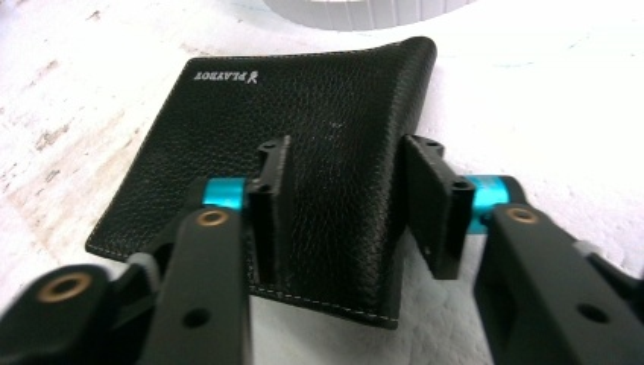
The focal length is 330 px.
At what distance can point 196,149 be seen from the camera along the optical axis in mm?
124

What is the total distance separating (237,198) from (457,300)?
6.7 centimetres

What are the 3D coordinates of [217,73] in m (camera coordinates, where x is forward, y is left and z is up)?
(0.138, 0.043, 0.046)

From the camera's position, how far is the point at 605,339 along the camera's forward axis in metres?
0.044

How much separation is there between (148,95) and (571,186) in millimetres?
189

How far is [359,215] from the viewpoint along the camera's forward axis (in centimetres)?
9.5

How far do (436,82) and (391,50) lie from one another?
0.088 ft

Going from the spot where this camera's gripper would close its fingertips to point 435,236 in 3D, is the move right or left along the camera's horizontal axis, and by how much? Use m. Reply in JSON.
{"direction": "right", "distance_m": 0.018}

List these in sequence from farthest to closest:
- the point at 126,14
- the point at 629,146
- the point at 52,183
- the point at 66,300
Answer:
the point at 126,14 → the point at 52,183 → the point at 629,146 → the point at 66,300

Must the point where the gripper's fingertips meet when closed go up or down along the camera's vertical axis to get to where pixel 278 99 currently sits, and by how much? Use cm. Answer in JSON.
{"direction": "up", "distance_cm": 4.0}

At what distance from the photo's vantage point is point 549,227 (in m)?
0.065

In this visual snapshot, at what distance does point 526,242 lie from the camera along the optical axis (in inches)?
2.43

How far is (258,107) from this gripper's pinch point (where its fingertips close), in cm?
5.1

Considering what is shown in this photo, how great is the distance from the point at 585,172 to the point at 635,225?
1.9cm

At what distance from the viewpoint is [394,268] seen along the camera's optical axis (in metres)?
0.088

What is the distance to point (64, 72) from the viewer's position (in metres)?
0.214

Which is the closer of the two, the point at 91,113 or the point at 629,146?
the point at 629,146

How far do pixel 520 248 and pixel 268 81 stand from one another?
0.342 ft

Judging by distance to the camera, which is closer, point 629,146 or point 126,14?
point 629,146

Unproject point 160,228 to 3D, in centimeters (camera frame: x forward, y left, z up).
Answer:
(10.4, 5.1, -1.4)

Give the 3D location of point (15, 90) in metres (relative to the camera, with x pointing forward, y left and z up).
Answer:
(0.222, 0.206, 0.063)

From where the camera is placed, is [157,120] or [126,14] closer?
[157,120]

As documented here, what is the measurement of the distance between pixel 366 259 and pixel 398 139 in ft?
0.120

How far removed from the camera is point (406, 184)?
95 mm

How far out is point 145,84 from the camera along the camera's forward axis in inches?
7.05

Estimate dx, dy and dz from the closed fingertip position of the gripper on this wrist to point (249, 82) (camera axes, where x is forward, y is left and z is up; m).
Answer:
(0.020, 0.038, 0.049)

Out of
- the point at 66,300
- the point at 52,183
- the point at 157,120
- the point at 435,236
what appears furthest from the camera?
the point at 52,183
